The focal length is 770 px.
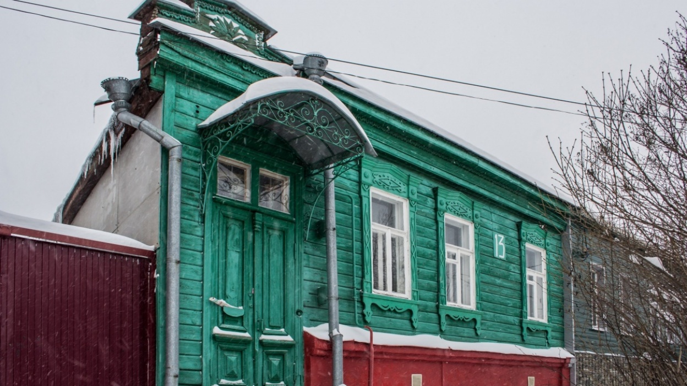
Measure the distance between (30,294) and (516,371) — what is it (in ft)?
28.8

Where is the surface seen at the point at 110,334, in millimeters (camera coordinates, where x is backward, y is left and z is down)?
(-7301, 2203, 1334)

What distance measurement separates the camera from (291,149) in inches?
370

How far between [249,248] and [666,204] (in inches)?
177

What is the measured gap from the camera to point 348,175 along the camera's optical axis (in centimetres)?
1039

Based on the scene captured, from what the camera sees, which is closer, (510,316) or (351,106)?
(351,106)

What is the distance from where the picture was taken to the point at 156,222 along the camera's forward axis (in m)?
7.98

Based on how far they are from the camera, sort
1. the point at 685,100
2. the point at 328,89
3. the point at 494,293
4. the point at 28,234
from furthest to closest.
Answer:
1. the point at 494,293
2. the point at 328,89
3. the point at 685,100
4. the point at 28,234

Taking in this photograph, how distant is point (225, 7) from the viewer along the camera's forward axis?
916cm

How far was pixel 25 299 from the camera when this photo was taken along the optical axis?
6762mm

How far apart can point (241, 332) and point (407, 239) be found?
363 cm

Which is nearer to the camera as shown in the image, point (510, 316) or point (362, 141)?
point (362, 141)

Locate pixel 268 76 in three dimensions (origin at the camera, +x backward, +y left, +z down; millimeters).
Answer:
(-9367, 904, -1418)

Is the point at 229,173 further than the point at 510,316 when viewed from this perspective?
No

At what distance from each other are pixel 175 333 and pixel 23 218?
5.82ft

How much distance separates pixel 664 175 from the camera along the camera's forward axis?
26.7 feet

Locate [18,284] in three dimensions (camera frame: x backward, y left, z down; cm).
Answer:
(-673, 283, 79)

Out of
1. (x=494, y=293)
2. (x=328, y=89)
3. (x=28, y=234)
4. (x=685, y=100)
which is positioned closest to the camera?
(x=28, y=234)

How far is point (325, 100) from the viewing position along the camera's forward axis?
328 inches

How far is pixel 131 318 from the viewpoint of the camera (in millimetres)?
7516

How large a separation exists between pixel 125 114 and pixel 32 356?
279 cm

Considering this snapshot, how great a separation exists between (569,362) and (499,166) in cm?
433

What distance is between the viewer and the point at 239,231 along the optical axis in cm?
868
